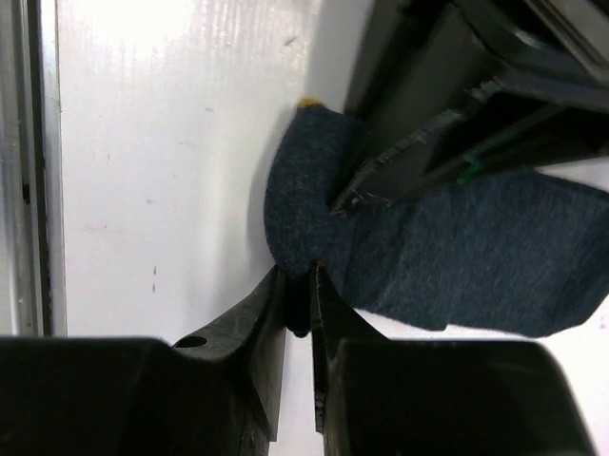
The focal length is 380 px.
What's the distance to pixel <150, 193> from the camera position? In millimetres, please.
It's about 145 millimetres away.
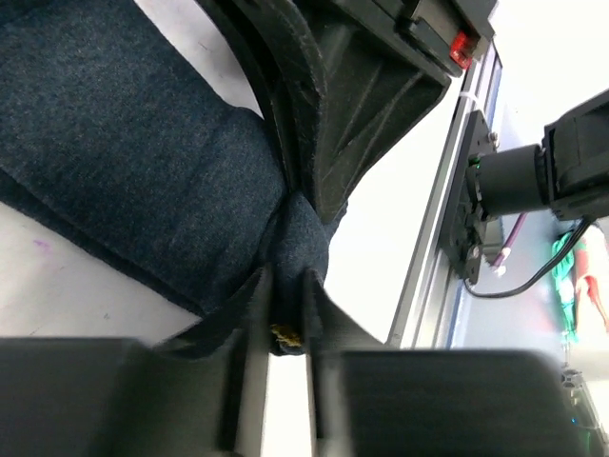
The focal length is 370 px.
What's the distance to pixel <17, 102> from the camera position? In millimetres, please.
It's about 105 millimetres away.
